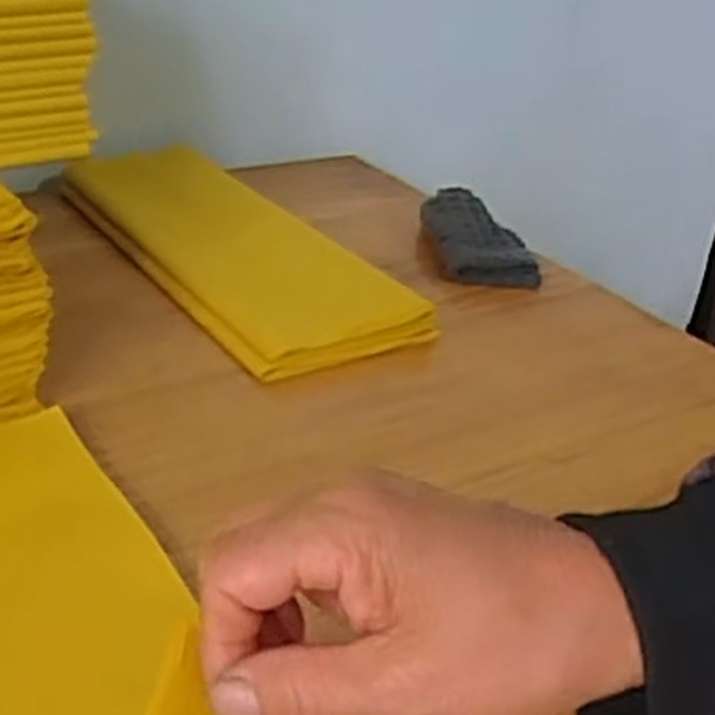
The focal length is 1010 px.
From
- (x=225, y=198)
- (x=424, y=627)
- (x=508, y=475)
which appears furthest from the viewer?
(x=225, y=198)

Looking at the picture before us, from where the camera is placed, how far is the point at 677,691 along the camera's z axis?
29.6cm

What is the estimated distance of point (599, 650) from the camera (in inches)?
10.46

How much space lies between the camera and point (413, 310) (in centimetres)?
61.3

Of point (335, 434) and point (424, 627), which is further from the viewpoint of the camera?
point (335, 434)

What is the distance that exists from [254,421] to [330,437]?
0.040 m

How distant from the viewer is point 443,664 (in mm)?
262

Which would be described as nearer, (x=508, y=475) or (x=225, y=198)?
(x=508, y=475)

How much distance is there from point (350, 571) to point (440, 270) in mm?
458

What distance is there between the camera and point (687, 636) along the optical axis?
0.958 feet

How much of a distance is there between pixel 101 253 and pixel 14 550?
1.040 ft

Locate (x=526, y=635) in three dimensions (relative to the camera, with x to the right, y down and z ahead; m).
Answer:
(0.041, 0.068, 0.263)

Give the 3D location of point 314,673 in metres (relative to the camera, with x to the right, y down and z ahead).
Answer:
(-0.012, 0.081, 0.271)

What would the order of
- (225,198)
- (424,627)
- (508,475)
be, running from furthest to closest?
1. (225,198)
2. (508,475)
3. (424,627)

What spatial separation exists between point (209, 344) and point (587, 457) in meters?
0.215

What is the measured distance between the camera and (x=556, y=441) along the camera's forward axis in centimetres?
54.3

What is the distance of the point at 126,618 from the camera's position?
380mm

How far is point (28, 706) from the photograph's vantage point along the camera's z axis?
1.102ft

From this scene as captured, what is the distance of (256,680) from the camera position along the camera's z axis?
275mm

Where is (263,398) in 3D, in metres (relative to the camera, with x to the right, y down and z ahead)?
(-0.052, 0.021, 0.545)

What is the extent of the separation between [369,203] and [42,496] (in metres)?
0.446

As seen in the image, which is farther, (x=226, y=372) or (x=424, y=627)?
(x=226, y=372)

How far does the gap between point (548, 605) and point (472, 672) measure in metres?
0.025
